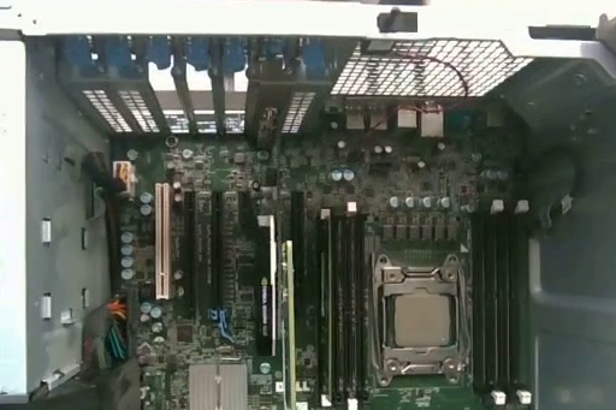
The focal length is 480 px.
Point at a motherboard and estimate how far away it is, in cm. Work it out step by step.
Location: (385, 358)
Edges: (134, 321), (522, 302)
Size in pixels = sqrt((522 - 134)^2 + (321 - 302)^2) = 388 px
Actual size ≈ 30.5 cm
Depth = focal length * actual size / size in pixels = 480 * 30.5 / 388 = 37.7 cm
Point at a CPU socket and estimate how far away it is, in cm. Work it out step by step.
Location: (420, 326)
Edges: (418, 269), (421, 374)
Size in pixels = sqrt((421 - 418)^2 + (374 - 269)^2) = 105 px
Actual size ≈ 8.3 cm
Depth = focal length * actual size / size in pixels = 480 * 8.3 / 105 = 37.9 cm
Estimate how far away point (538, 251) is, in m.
0.376
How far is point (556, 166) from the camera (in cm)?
34.6
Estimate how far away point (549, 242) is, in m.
0.363
